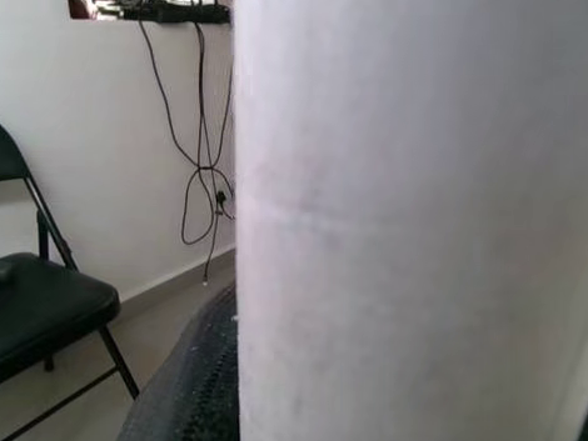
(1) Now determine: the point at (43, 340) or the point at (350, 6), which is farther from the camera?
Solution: the point at (43, 340)
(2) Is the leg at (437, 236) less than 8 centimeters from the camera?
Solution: yes
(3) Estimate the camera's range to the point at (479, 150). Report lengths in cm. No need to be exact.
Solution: Roughly 5 centimeters.
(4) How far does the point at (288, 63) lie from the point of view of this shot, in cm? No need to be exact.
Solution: About 5 centimeters.
